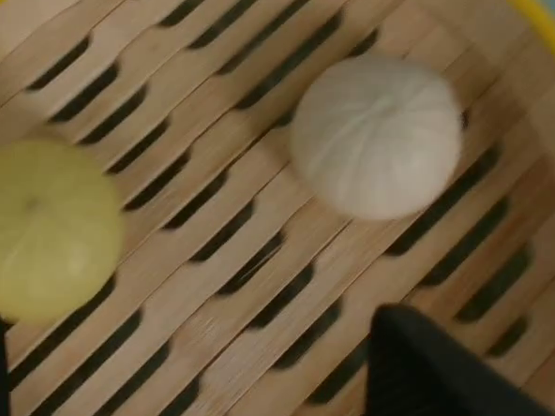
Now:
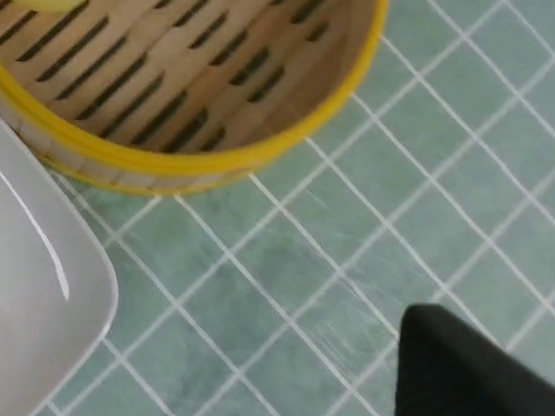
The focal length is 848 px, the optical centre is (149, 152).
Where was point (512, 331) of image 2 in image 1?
out of view
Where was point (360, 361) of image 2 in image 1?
out of view
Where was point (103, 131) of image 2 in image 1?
out of view
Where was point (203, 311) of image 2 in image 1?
out of view
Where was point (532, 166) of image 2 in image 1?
out of view
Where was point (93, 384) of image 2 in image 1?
out of view
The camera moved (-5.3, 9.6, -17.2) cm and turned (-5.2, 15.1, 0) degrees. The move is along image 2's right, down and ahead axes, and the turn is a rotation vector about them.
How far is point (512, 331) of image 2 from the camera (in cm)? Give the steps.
In image 1: out of view, so can't triangulate
Depth ≈ 47.5 cm
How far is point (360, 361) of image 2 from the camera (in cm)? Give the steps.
In image 1: out of view, so can't triangulate
Depth ≈ 45.4 cm
